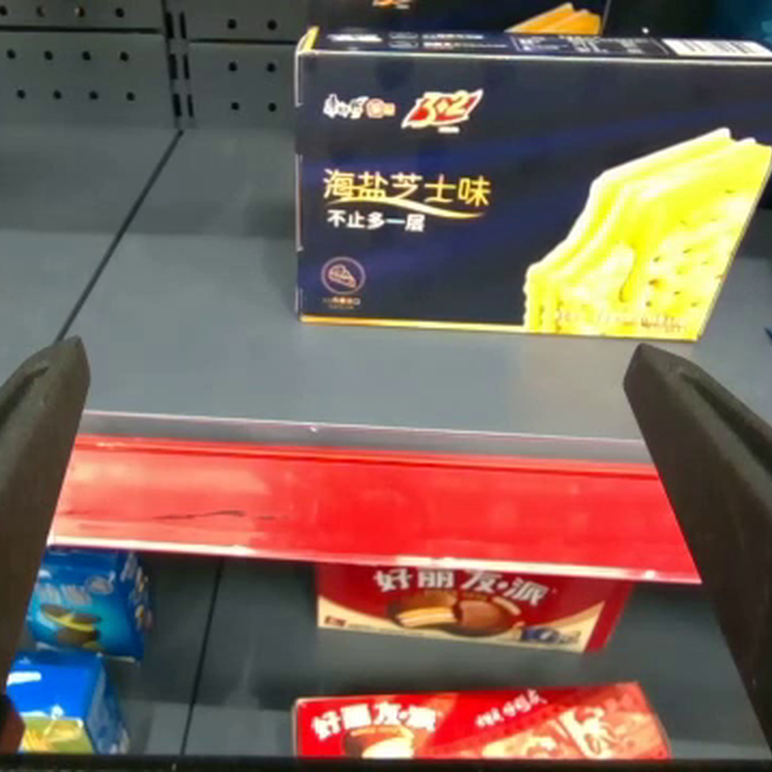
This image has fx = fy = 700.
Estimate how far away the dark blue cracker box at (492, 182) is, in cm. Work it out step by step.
Physical span ~ 15.8 cm
Endpoints: (299, 175), (760, 192)
Apparent span = sqrt((760 - 299)**2 + (192 - 175)**2) = 461 px
Depth = focal length * physical span / apparent span = 700 * 15.8 / 461 = 24.0 cm
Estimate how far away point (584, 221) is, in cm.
25.1
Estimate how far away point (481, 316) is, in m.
0.28
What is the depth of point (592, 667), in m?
0.60
